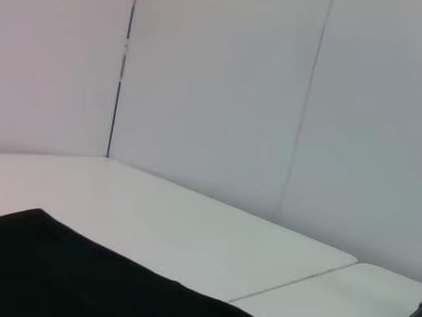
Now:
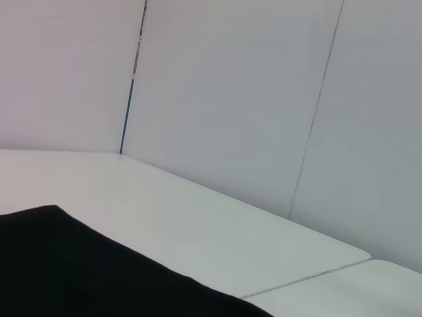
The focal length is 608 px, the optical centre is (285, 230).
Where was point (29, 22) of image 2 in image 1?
[15, 25]
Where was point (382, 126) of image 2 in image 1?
[368, 131]
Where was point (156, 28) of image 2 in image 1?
[143, 32]
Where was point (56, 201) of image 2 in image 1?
[41, 206]
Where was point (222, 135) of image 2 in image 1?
[209, 139]
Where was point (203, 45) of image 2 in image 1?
[190, 49]
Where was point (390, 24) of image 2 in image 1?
[376, 30]
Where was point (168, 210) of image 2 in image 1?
[155, 214]
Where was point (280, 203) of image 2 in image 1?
[267, 207]
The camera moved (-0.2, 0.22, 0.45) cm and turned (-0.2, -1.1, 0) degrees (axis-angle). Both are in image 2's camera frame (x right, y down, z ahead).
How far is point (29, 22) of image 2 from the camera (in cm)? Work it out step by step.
In image 1: (15, 25)
Lens distortion: small
Corrected for the turn = (15, 25) rotated by (0.2, 1.1, 0) degrees = (29, 24)
Shift in y = 24 − 22 = 2 px, too small to triangulate
Depth by eye ≈ 90.5 cm
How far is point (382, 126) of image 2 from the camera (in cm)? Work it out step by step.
In image 1: (368, 131)
Lens distortion: small
Corrected for the turn = (368, 131) rotated by (0.2, 1.1, 0) degrees = (380, 129)
Shift in y = 129 − 126 = 3 px, too small to triangulate
Depth by eye ≈ 88.4 cm
